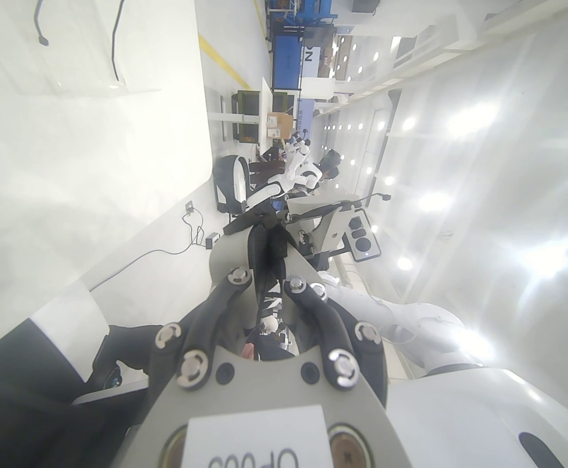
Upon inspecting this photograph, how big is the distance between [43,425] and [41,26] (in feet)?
2.141

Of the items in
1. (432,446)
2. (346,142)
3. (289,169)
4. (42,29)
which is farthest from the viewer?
(346,142)

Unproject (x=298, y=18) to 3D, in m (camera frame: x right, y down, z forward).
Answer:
(0.541, -4.514, 4.163)

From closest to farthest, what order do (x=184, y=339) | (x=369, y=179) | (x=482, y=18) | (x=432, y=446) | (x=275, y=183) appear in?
1. (x=184, y=339)
2. (x=432, y=446)
3. (x=275, y=183)
4. (x=482, y=18)
5. (x=369, y=179)

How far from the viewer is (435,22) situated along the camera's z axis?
3812 mm

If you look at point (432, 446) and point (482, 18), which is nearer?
point (432, 446)

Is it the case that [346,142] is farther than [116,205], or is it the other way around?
[346,142]

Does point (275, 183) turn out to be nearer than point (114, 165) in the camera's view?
No

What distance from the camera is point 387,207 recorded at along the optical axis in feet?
17.046

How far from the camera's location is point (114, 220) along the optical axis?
24.2cm

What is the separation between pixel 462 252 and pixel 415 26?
462.6cm

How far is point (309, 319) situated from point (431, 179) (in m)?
5.328

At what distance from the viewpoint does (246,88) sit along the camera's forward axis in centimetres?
323.9

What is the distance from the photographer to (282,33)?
441.0 centimetres

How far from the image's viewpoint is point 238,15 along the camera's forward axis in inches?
101.76

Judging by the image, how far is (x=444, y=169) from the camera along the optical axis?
3.878m

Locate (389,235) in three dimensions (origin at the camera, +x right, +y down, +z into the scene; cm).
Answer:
(299.3, 8.7, 507.1)

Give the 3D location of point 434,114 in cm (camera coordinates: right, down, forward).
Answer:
(336.1, -247.5, 412.8)

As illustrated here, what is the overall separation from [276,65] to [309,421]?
626.6 cm

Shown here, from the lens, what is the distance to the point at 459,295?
11.598 ft

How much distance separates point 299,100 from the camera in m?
5.639

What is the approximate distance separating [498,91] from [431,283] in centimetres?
343.9

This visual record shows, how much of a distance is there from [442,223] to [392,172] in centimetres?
185.7
